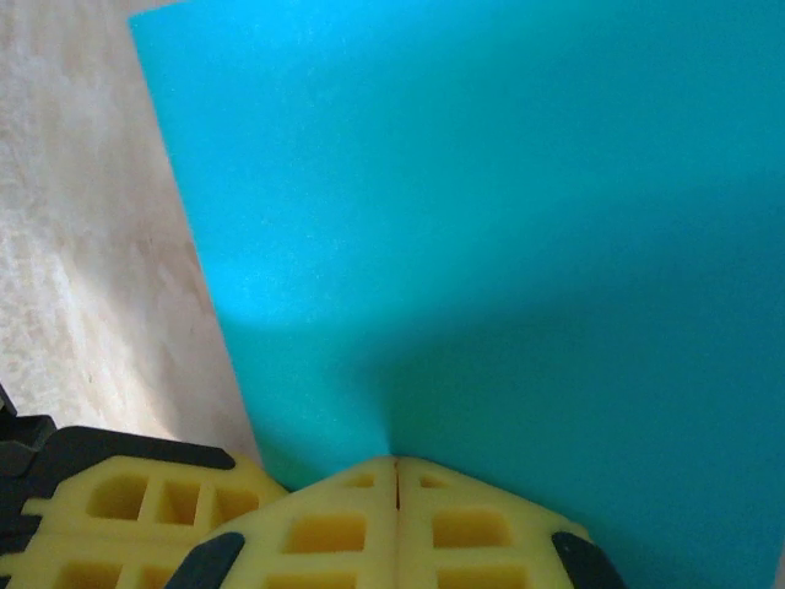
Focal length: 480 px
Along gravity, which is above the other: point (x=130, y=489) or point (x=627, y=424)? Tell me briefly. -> It's point (x=130, y=489).
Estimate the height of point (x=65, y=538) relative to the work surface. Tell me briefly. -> Its height is 0.048 m.
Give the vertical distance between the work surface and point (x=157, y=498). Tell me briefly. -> It's 0.031 m up.
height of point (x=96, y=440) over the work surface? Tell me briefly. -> It's 0.036 m up.
